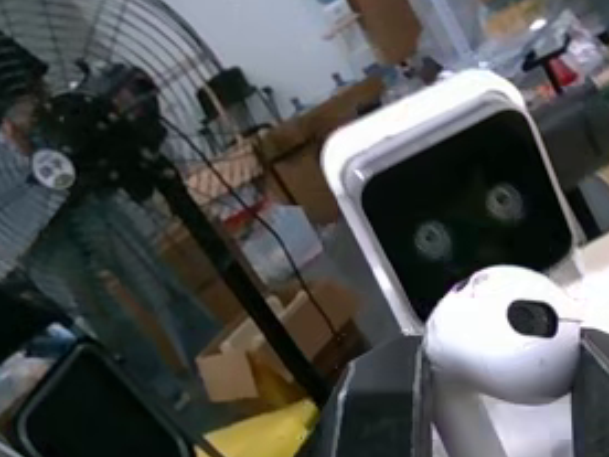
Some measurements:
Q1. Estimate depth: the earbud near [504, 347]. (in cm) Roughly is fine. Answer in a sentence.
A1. The estimated depth of the earbud near [504, 347] from the camera is 9 centimeters.

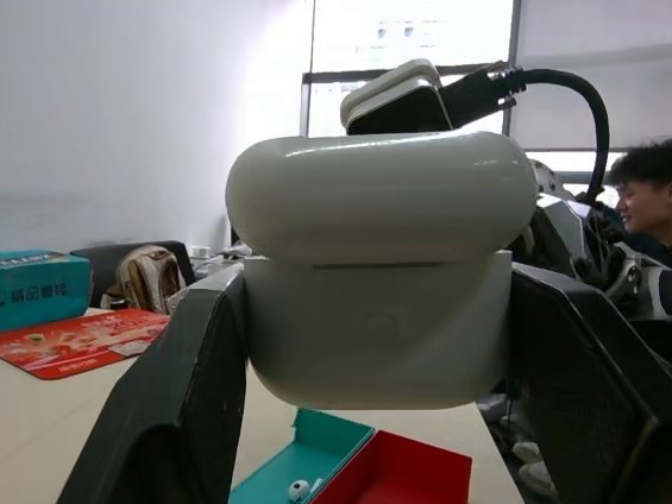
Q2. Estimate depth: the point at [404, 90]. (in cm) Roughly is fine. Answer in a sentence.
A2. The estimated depth of the point at [404, 90] from the camera is 19 centimeters.

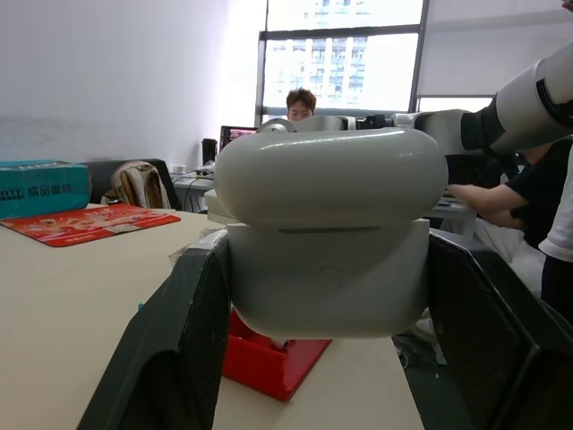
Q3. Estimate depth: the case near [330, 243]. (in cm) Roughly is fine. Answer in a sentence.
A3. The estimated depth of the case near [330, 243] from the camera is 9 centimeters.

